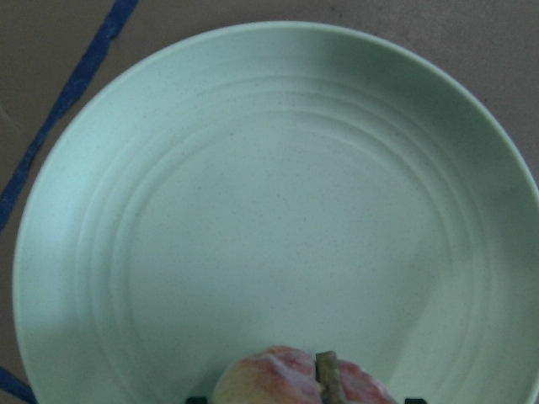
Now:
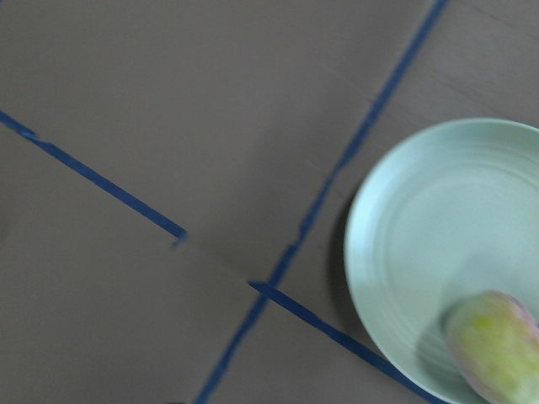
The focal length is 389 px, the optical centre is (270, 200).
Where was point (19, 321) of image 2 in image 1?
out of view
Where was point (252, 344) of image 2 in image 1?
out of view
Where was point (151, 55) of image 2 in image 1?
out of view
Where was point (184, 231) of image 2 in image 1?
out of view
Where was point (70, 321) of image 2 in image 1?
out of view
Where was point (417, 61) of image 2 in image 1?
out of view
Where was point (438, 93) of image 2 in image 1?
out of view
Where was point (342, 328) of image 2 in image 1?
out of view
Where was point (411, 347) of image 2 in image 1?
out of view
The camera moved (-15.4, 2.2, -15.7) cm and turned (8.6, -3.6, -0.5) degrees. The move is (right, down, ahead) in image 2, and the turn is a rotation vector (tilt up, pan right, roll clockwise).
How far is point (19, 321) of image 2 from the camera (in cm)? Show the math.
Same point in image 1: out of view, so can't triangulate
Depth: about 36.7 cm
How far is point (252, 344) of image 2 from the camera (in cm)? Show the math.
Same point in image 1: out of view, so can't triangulate
Depth: about 34.5 cm
